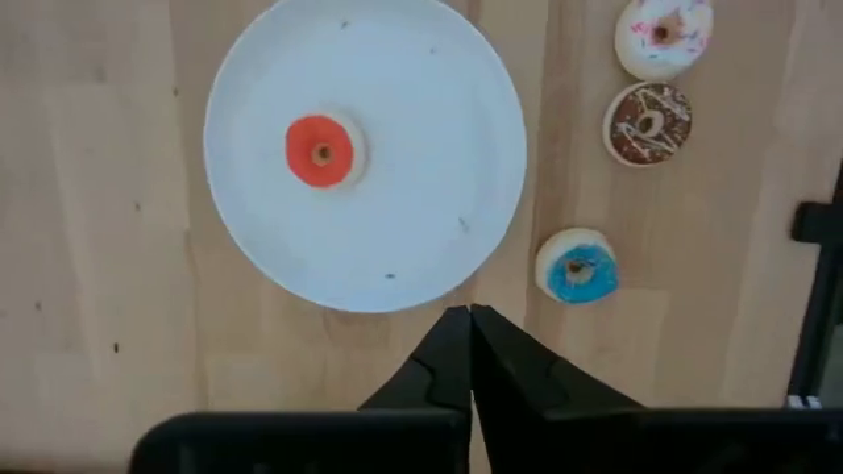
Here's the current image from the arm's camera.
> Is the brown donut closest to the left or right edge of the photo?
Right
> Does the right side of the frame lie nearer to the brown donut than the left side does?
Yes
